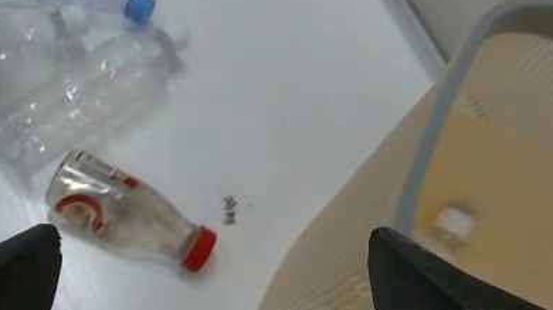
Input: Drag the beige bin at (540, 136) horizontally toward the nearest side edge of the frame. Which of its sides is at the front, left or right?
(A) left (B) right
Output: (B)
Input: Sweeping sideways from the photo's centre, which direction gets you to the bottle at (97, 201) before you hit the edge, right or left?
(A) left (B) right
Output: (A)
Input: If the beige bin at (540, 136) must leave the photo by the nearest side, which way does it travel, left or right?
(A) right (B) left
Output: (A)
